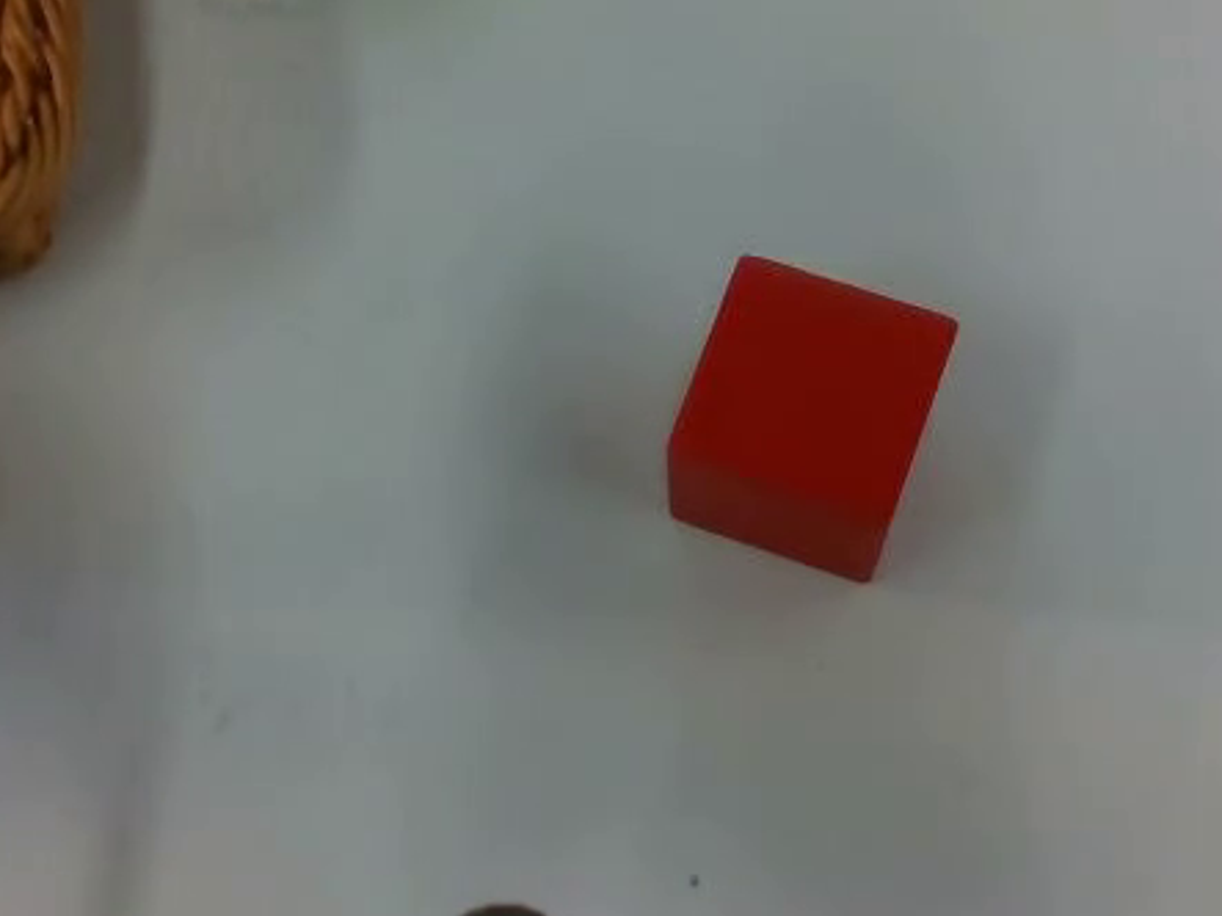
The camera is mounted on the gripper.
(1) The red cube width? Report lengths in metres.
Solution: 0.049
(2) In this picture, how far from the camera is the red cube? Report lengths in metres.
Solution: 0.344
